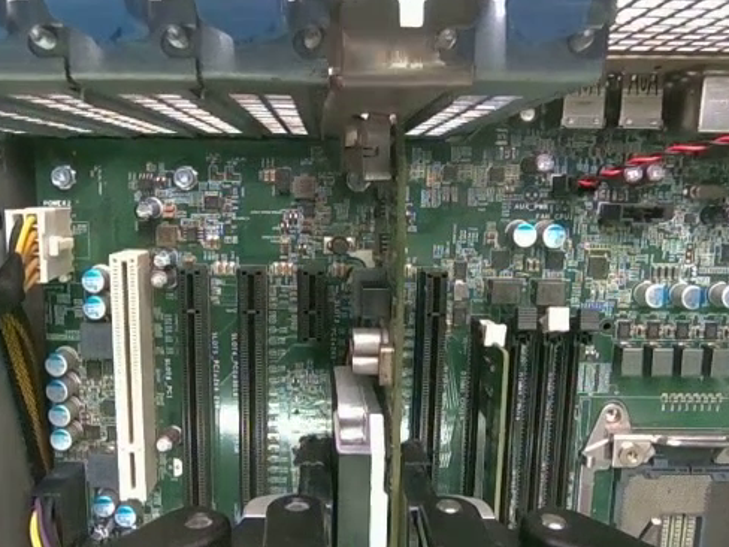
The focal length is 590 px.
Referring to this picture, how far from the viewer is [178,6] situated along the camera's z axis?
0.280ft

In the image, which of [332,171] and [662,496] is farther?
[662,496]

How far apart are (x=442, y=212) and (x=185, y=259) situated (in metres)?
0.090

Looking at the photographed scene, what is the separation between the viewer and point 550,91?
10.1cm

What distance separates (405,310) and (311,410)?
0.162ft

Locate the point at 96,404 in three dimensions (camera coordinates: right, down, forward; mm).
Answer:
(-97, 47, 205)

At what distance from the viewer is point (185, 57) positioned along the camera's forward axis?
8.8 centimetres

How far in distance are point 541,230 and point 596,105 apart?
4.3 cm

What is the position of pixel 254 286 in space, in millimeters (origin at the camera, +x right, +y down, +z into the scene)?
(-38, 4, 199)

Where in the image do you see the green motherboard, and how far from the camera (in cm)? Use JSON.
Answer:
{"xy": [283, 401], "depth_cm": 20.9}

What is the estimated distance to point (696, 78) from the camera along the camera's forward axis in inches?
7.02

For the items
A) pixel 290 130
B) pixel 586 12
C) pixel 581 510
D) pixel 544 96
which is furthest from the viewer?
pixel 581 510

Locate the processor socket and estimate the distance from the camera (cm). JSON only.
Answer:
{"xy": [692, 483], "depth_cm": 22.1}

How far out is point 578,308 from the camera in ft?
0.655

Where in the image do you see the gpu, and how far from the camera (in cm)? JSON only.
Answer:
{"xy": [359, 452], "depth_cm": 13.5}

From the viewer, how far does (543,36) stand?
0.283ft

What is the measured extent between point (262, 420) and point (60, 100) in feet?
0.441

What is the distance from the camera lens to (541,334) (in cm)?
20.6

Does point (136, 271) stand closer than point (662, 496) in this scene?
Yes

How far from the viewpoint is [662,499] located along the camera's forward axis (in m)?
0.221
